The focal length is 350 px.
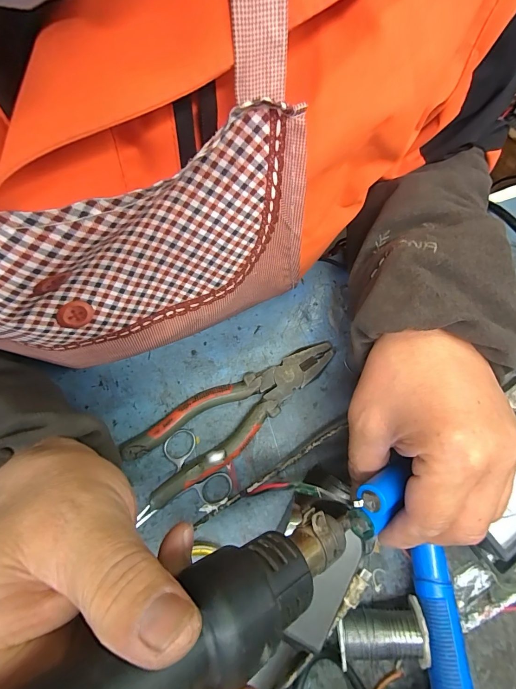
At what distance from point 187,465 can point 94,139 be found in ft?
0.793

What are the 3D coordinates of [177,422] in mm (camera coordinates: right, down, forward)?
(-67, 65, 291)

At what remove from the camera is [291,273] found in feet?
0.766

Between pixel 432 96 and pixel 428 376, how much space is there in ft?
0.474

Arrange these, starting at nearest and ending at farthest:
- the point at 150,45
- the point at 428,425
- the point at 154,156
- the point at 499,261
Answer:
1. the point at 150,45
2. the point at 154,156
3. the point at 428,425
4. the point at 499,261

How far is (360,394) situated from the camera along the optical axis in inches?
8.36

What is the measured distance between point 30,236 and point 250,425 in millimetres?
213

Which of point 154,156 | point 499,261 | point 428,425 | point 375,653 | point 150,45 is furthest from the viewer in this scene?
point 375,653

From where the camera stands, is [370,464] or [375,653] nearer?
[370,464]

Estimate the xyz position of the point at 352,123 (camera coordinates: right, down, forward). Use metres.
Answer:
(0.045, -0.104, 0.164)

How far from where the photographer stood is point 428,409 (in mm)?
177

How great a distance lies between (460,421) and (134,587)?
0.155m

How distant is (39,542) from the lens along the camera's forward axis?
12.8 cm

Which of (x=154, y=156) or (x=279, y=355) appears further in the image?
(x=279, y=355)

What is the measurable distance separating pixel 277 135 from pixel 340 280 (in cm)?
20.2

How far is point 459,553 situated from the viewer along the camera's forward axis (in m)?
0.296

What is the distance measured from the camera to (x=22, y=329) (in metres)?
0.166

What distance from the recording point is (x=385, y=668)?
0.274 m

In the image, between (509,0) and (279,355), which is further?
(279,355)

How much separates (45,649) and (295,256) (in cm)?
20.9

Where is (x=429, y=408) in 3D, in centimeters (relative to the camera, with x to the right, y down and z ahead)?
(8.7, 3.3, 17.7)

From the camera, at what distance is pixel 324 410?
31.5 cm

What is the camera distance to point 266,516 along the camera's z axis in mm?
294
